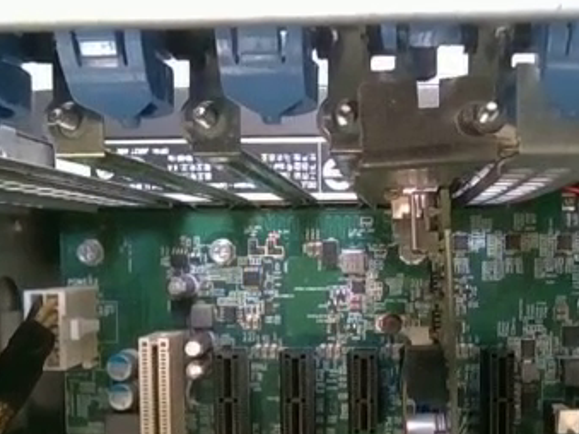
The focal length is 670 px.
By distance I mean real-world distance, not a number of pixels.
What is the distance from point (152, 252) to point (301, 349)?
0.182 feet

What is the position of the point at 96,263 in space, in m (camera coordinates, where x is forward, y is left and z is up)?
(0.218, 0.060, -0.015)

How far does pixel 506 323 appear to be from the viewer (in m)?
0.198

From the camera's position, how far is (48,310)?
0.193 metres

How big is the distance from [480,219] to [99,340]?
0.408ft

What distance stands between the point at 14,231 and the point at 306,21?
6.85 inches

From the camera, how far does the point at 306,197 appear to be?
0.188 metres

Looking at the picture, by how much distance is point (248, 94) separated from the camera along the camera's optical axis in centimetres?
9.0

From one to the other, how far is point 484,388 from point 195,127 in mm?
135

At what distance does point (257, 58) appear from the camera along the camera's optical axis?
8.7 cm

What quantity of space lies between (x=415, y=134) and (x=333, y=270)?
0.376 feet

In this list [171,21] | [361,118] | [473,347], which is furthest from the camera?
[473,347]

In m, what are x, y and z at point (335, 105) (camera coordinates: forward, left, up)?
(0.097, -0.007, 0.016)

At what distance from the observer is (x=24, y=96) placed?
0.099 metres

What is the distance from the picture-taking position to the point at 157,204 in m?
0.201

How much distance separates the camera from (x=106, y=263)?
0.218 metres

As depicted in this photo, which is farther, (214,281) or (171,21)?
(214,281)

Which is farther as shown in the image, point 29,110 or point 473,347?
point 473,347

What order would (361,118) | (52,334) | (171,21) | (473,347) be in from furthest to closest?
(473,347) → (52,334) → (361,118) → (171,21)

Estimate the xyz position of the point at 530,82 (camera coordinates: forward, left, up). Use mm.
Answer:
(92, -33, 18)

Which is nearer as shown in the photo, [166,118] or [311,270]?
[166,118]

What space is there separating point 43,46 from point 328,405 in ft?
0.460

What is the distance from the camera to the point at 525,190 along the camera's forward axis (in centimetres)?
14.2
